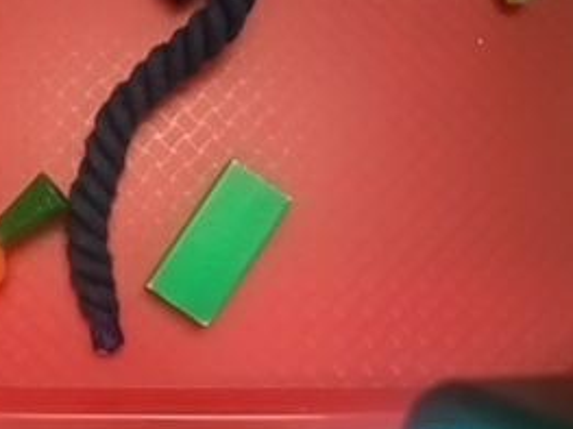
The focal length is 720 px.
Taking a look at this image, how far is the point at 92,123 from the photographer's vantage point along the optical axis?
11.36 inches

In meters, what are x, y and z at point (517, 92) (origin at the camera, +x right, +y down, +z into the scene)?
(0.097, -0.051, 0.323)

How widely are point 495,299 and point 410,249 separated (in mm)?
41

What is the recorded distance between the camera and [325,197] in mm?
304

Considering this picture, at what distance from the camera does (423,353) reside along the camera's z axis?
0.305 m

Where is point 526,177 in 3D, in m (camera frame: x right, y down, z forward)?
(0.099, -0.015, 0.320)

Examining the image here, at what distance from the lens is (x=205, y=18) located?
27.8 centimetres

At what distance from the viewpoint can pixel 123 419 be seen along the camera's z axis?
26.5 cm

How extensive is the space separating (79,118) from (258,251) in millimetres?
91

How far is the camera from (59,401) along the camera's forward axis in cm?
26.8

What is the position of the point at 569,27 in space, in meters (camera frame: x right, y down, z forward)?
(0.121, -0.080, 0.331)

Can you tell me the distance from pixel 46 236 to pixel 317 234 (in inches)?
4.33

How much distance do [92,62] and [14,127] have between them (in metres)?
0.042

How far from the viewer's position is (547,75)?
32.7cm

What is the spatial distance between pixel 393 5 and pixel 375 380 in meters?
0.156

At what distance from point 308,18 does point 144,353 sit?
15.5 cm

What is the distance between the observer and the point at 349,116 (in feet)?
1.014

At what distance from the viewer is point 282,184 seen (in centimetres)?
30.1
